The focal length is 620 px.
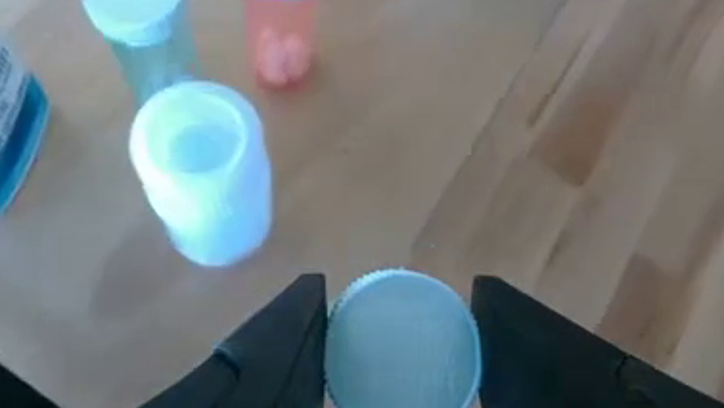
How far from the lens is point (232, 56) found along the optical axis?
0.223 m

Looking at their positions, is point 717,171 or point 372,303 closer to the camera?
point 372,303

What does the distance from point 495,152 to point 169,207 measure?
26.8 cm

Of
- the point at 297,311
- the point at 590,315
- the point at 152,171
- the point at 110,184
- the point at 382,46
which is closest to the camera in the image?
the point at 297,311

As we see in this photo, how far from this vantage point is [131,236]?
0.648 feet

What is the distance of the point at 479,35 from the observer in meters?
0.236

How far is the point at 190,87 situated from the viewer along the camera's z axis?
0.493 feet

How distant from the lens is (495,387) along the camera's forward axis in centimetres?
9.2

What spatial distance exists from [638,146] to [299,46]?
279 millimetres

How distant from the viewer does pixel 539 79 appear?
1.346 ft

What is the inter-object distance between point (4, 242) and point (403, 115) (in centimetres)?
13.8

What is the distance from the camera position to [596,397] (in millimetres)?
66

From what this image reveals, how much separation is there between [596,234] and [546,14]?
0.573 ft

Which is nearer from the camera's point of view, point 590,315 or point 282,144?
point 282,144

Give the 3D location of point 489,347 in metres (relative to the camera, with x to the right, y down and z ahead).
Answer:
(0.019, 0.022, 0.094)

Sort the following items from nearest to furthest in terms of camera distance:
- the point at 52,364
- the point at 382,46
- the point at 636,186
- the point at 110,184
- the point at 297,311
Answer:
1. the point at 297,311
2. the point at 52,364
3. the point at 110,184
4. the point at 382,46
5. the point at 636,186

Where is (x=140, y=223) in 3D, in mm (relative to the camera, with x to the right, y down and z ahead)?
(-72, 6, 199)

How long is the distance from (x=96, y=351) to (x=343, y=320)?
120 mm

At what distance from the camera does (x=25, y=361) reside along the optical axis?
0.594ft

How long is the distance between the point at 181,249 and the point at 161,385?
0.041 metres

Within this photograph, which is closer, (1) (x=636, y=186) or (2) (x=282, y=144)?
(2) (x=282, y=144)

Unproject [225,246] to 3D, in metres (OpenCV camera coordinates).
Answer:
(-0.040, 0.012, 0.182)

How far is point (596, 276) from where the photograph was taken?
36.5cm
